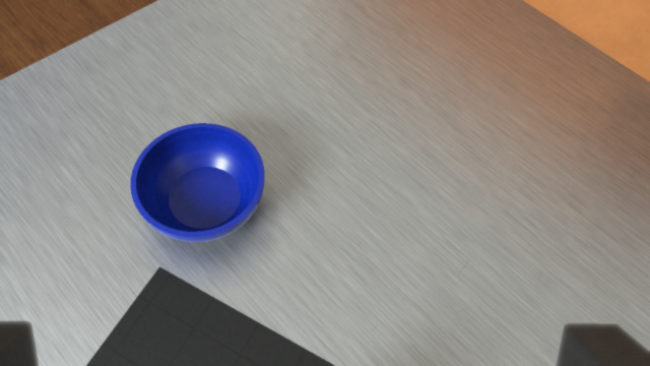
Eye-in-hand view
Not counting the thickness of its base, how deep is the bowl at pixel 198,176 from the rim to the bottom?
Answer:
4 cm.
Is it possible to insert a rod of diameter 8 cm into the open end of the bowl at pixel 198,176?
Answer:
Yes.
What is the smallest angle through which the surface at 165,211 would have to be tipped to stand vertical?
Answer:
48°.
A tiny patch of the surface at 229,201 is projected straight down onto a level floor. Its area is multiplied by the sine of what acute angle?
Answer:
90°.
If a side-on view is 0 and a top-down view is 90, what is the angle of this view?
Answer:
60°.
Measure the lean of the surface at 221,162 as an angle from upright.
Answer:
48°.
